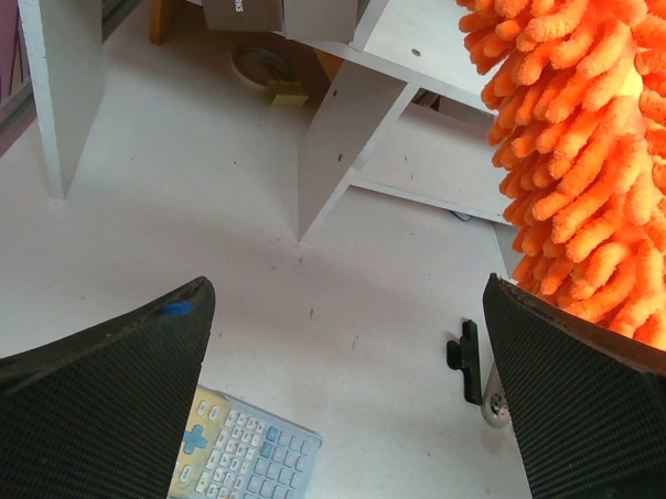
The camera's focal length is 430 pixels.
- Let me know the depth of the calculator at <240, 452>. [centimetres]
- Roughly 34.5 centimetres.
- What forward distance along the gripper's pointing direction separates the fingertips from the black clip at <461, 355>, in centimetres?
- 13.2 centimetres or so.
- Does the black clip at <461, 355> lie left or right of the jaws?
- My answer: right.
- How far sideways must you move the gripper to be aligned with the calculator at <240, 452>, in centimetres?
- From here, 8.8 centimetres to the left.
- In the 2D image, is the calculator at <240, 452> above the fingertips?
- No.
